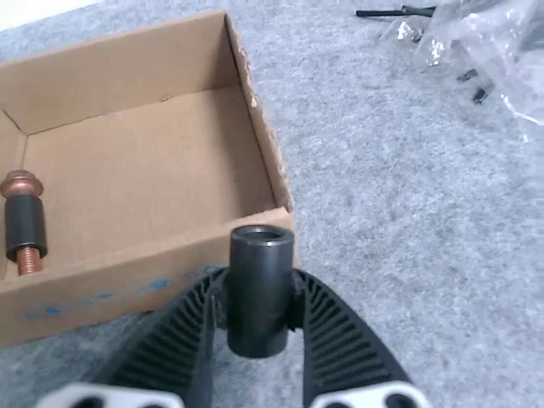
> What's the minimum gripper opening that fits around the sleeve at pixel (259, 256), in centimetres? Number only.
2.0
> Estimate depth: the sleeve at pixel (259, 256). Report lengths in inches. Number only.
4.3
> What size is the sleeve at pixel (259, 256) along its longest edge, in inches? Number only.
1.6
